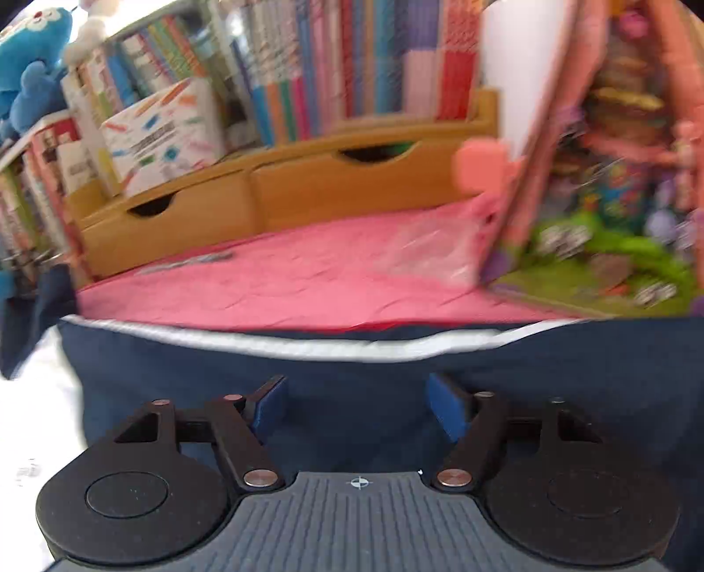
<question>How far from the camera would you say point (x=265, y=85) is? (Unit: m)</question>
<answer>0.253 metres</answer>
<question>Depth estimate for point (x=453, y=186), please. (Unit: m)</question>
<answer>0.295 metres</answer>
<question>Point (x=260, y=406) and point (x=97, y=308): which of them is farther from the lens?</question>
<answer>Point (x=97, y=308)</answer>
